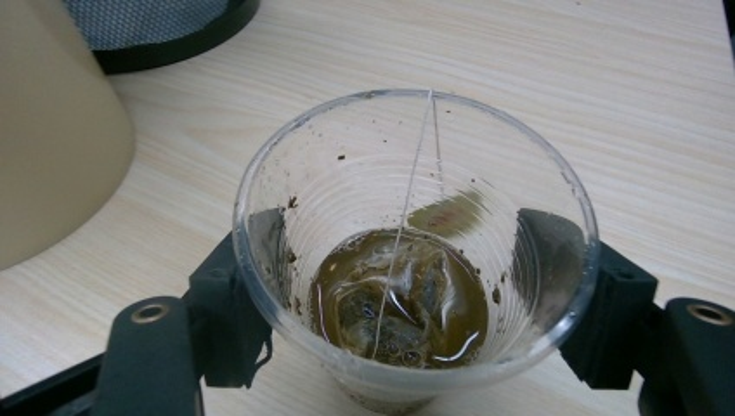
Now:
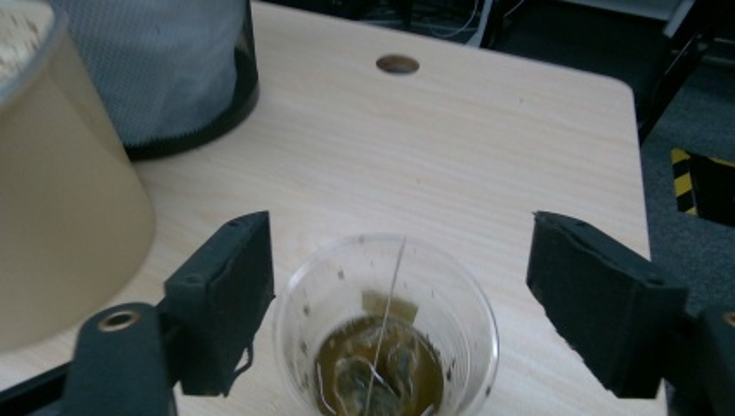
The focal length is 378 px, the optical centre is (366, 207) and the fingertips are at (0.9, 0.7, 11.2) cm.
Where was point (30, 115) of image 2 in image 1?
out of view
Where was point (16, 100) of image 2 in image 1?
out of view
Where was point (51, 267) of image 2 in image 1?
out of view
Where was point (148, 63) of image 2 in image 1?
out of view
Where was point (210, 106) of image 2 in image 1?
[200, 11]
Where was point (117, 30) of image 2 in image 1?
out of view
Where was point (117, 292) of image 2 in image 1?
[91, 216]
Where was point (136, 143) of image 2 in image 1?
[110, 47]
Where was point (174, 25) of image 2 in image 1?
out of view
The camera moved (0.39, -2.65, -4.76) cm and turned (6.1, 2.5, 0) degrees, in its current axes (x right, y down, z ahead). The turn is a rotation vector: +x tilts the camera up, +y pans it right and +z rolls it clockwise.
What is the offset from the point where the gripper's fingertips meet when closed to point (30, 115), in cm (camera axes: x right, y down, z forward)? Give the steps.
Same point in image 1: out of view, so can't triangulate
Depth ≈ 14.7 cm
Right of the camera = (x − centre x) × depth ÷ focal length = (30 − 366) × 14.7 ÷ 378 = -13.1 cm
Down from the camera = (y − centre y) × depth ÷ focal length = (115 − 207) × 14.7 ÷ 378 = -3.6 cm
From the fingertips = (right, down, depth) − fingertips = (-13.1, -3.6, 14.7) − (0.9, 0.7, 11.2) = (-14.0, -4.3, 3.5) cm
Between the fingers? no
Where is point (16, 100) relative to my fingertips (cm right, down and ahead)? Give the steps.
Same point in image 1: out of view, so can't triangulate
Depth ≈ 14.0 cm
Right of the camera = (x − centre x) × depth ÷ focal length = (16 − 366) × 14.0 ÷ 378 = -13.0 cm
Down from the camera = (y − centre y) × depth ÷ focal length = (100 − 207) × 14.0 ÷ 378 = -4.0 cm
From the fingertips = (right, down, depth) − fingertips = (-13.0, -4.0, 14.0) − (0.9, 0.7, 11.2) = (-13.9, -4.7, 2.8) cm
Between the fingers? no
